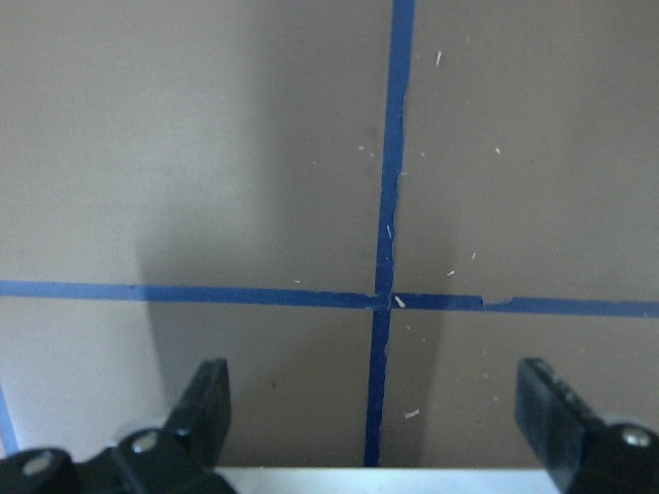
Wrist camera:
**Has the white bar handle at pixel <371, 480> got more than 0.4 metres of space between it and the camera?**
Nope

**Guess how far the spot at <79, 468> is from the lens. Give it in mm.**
99 millimetres

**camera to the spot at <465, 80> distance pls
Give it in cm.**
22.5 centimetres

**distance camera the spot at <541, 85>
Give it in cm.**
22.5 centimetres

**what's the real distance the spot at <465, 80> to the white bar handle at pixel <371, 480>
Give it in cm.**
20.2 centimetres

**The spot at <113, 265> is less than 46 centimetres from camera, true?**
Yep

